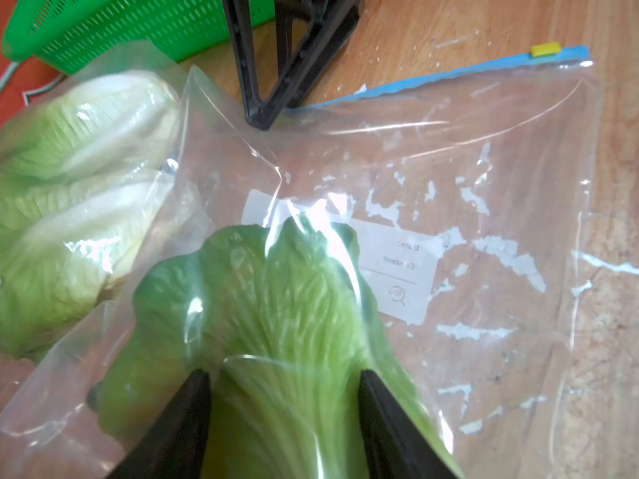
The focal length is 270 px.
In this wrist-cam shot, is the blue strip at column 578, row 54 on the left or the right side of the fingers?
right
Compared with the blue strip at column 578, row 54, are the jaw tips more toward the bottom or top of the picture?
bottom
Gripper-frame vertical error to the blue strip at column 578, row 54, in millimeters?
up 105
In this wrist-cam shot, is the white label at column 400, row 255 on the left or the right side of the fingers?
right
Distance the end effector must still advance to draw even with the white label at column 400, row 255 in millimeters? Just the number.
82
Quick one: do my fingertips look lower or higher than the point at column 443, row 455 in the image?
higher
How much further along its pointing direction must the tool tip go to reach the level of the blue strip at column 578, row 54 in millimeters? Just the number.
135
